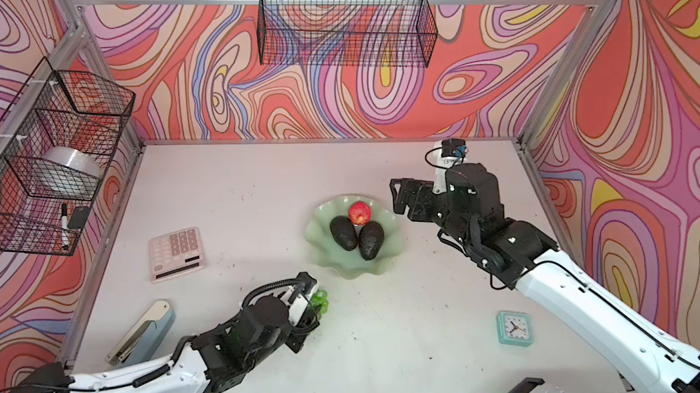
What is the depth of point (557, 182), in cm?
113.8
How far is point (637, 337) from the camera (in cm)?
44.2
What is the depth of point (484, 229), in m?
0.571
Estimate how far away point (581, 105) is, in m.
1.051
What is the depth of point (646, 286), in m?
0.832
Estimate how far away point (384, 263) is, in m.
0.957
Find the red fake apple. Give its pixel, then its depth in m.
(360, 213), 0.983 m
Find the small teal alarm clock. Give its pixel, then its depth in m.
(514, 328), 0.857 m
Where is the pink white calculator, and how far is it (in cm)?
(183, 253), 96.9 cm
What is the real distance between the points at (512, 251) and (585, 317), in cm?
10.4
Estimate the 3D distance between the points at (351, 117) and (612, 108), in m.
0.640
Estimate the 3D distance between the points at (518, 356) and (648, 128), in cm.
53.2
